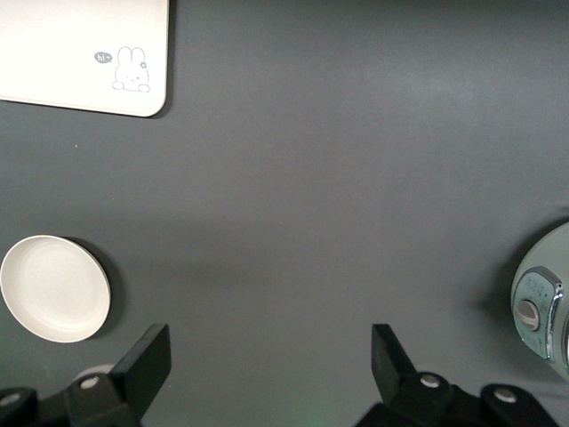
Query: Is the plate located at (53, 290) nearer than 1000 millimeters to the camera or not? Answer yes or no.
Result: Yes
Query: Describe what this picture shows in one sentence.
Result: Black gripper parts reach over a grey surface with a white plate, a pale board with a bunny drawing, and part of a pale green appliance with a knob.
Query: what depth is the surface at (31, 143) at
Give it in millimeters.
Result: The surface at (31, 143) has a depth from the camera of 559 millimeters.
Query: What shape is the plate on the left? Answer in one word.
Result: Round
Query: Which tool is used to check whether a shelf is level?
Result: A spirit level
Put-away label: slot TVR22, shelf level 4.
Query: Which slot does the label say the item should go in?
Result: Slot TVR22
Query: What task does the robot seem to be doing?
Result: Unclear, possibly handling kitchen items
